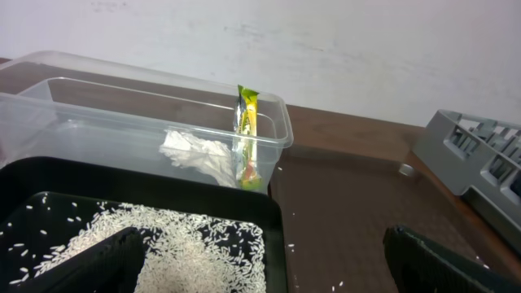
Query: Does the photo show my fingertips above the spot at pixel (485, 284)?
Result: yep
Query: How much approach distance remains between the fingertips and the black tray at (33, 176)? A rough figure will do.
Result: 15 cm
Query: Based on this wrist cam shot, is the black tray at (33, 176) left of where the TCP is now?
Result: yep
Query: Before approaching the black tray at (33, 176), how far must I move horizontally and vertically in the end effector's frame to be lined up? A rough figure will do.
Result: 23 cm to the left, then 7 cm down
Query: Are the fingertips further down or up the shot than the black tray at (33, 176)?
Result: down
